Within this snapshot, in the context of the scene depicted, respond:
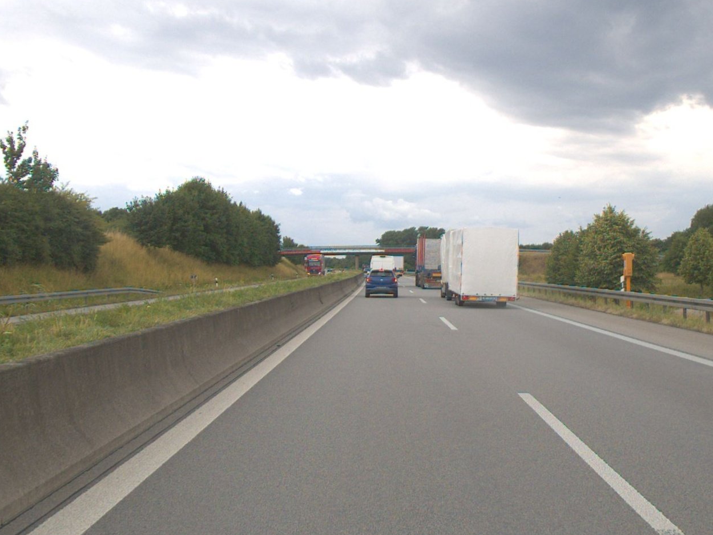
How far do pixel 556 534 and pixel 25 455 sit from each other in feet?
11.4

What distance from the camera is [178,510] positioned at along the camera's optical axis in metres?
5.91

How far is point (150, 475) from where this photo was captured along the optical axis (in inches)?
271

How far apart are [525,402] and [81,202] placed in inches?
2493

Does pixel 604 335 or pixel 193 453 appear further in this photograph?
pixel 604 335

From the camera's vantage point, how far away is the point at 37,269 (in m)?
58.8

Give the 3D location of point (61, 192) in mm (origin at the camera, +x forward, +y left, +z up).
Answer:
(69275, 21591, 5278)

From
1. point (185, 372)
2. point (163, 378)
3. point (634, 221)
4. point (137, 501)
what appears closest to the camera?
point (137, 501)

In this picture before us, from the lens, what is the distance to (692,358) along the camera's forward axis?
52.5 ft

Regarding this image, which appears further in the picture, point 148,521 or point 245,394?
point 245,394

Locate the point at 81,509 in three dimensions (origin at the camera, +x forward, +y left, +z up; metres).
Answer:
(5.92, 1.73, -1.45)

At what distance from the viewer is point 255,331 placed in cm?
1683

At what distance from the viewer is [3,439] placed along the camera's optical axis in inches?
239

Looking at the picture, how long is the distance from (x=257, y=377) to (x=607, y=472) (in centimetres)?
697

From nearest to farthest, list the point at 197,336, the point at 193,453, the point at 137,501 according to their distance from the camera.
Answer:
the point at 137,501 < the point at 193,453 < the point at 197,336

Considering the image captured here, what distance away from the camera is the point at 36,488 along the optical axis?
6010 mm

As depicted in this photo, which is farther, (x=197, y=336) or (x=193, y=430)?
(x=197, y=336)

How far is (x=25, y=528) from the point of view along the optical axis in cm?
554

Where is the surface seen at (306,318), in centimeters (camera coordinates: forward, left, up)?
(2554, 137, -134)

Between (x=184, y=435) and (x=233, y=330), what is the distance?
6.30 metres

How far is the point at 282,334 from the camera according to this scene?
19677 millimetres

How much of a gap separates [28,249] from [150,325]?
49.6 metres

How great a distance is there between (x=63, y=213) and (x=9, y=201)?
8.75m
